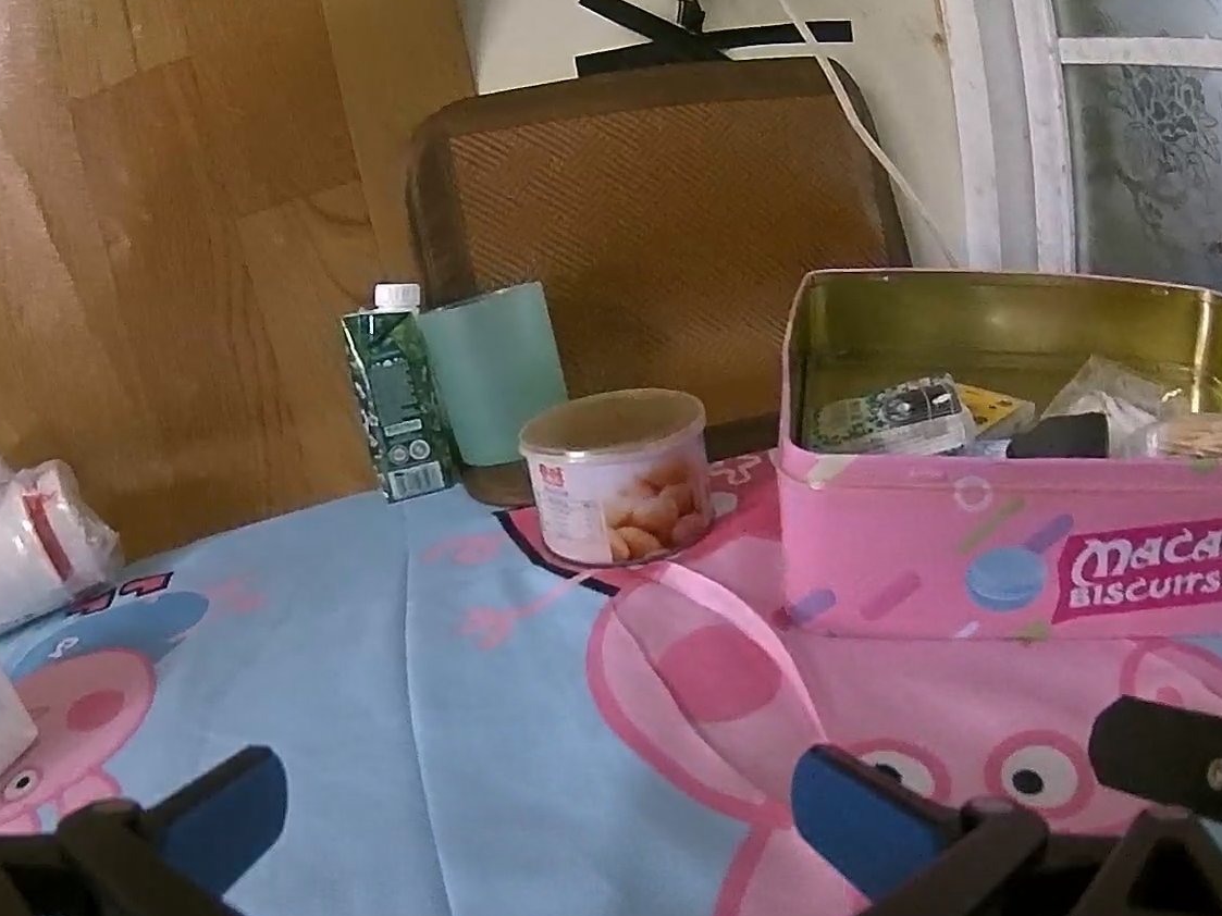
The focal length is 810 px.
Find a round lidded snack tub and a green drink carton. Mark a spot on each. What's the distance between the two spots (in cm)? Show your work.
Round lidded snack tub: pixel (618, 475), depth ≈ 33.9 cm
Green drink carton: pixel (394, 405), depth ≈ 48.3 cm
Offset across the image ≈ 13.8 cm
Depth offset = 48.3 − 33.9 = 14.4 cm
Distance = √(offset across the image² + depth offset²) = √(13.8² + 14.4²) = 19.9 cm
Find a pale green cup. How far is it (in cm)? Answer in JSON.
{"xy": [497, 372], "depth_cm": 48.1}
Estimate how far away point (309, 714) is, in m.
0.298
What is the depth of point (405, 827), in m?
0.236
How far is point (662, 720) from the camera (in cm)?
25.1
